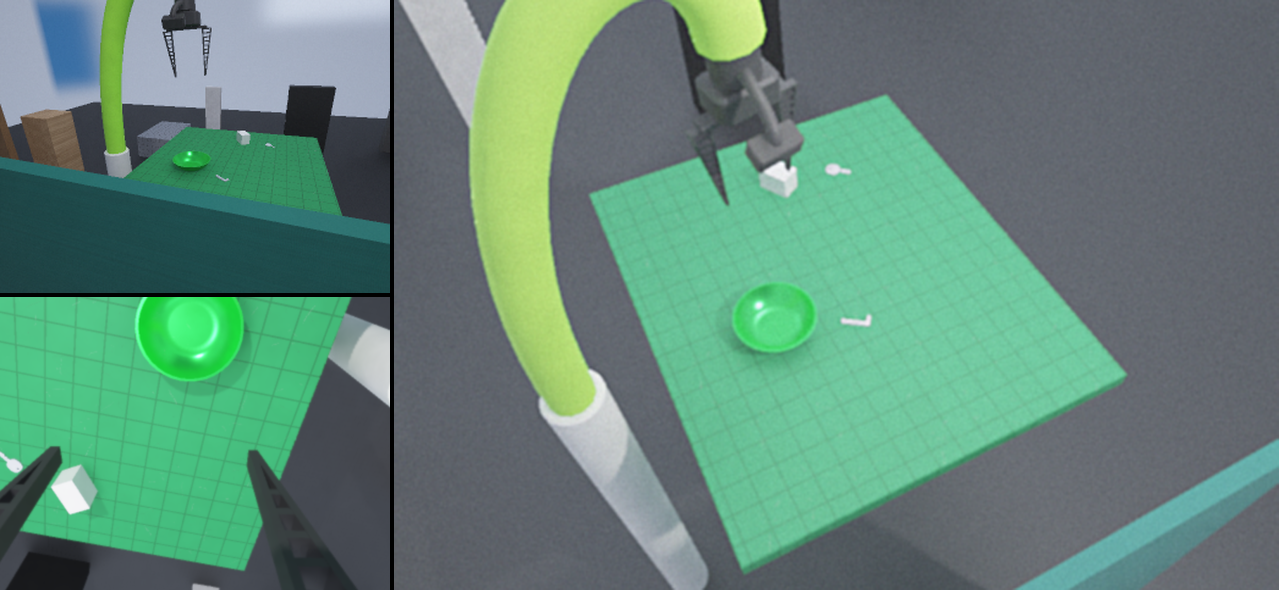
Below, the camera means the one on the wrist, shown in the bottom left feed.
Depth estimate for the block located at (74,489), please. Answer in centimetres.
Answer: 48.3 cm
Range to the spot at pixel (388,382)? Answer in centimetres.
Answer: 41.5 cm
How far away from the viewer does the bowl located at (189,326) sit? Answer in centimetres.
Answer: 39.3 cm
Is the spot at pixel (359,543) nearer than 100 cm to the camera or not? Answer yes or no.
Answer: No
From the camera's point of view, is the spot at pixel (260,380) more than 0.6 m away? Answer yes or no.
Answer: No
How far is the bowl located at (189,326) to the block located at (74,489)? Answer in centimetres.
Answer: 28.7 cm
